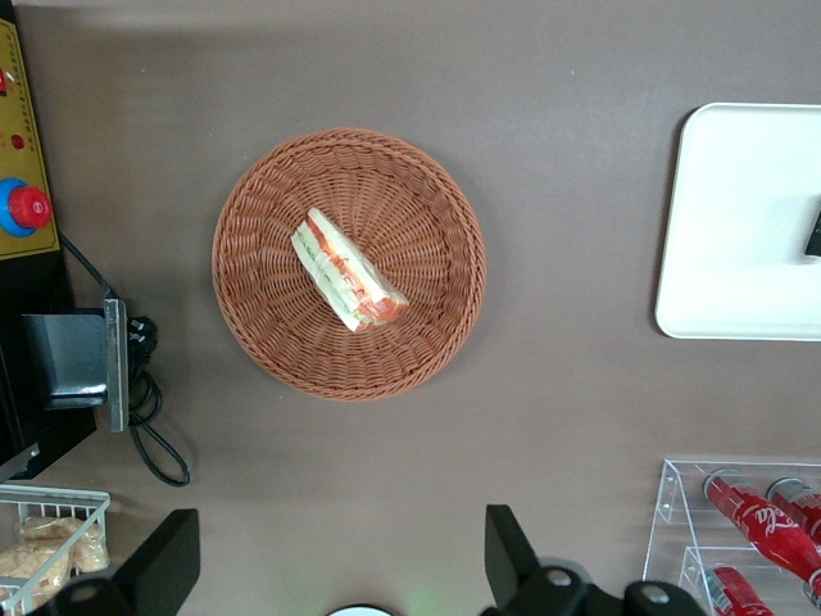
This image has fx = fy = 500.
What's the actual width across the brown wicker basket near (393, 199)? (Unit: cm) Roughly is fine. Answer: 29 centimeters.
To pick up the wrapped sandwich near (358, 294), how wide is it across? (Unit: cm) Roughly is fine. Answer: 6 centimeters.
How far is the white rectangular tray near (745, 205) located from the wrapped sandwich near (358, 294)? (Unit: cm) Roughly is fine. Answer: 46 centimeters.
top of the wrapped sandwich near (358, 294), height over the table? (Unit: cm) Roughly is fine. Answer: 12 centimeters.
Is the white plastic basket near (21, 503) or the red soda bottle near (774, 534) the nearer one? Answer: The red soda bottle.
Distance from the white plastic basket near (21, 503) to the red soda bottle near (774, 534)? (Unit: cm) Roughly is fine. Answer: 91 centimeters.
